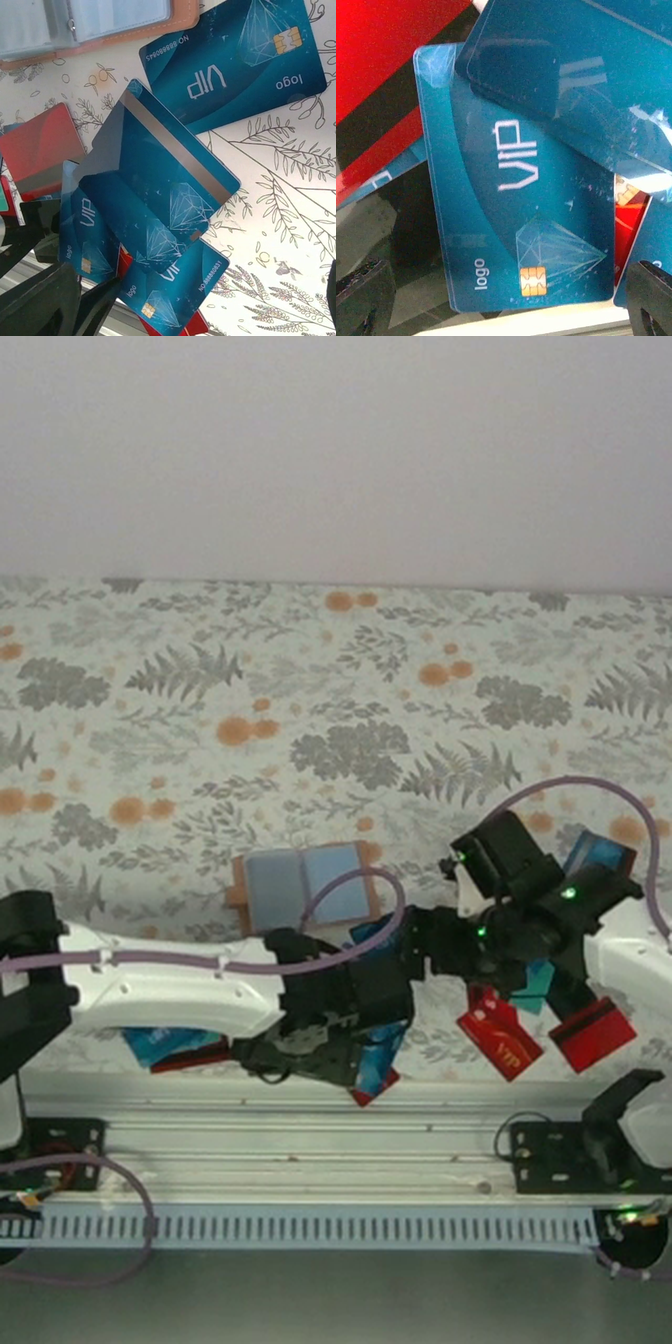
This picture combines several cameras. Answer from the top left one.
**To grab the lone teal VIP card near (231, 59), do I steer left or right?**
right

**Quick one: depth of the lone teal VIP card near (231, 59) (cm)? Leave out the unit.**
14.3

**Which vertical way does the arm shift, in its camera's picture, to aim straight at the lone teal VIP card near (231, 59)?**
up

